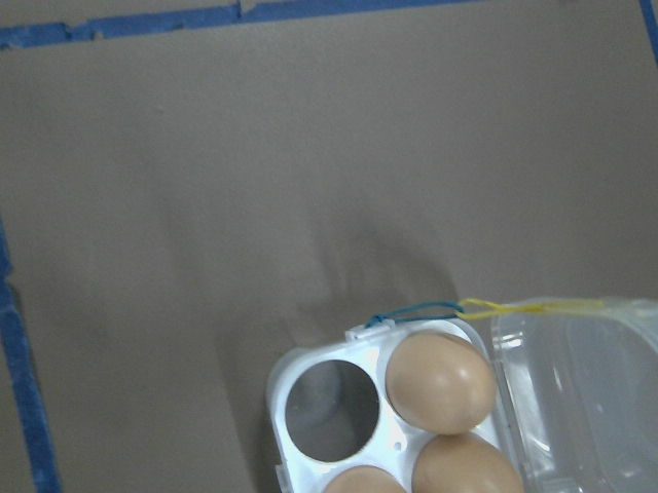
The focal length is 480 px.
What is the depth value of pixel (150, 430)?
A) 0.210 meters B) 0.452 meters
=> A
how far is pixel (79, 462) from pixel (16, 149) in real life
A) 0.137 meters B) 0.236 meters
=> A
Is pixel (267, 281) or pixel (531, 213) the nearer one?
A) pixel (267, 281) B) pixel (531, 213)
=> A
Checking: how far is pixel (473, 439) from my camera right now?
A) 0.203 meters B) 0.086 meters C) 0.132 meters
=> A
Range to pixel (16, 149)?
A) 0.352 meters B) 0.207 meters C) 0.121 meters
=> B
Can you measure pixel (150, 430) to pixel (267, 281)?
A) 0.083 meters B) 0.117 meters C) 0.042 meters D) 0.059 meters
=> A
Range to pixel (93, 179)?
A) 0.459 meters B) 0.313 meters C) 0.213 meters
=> C
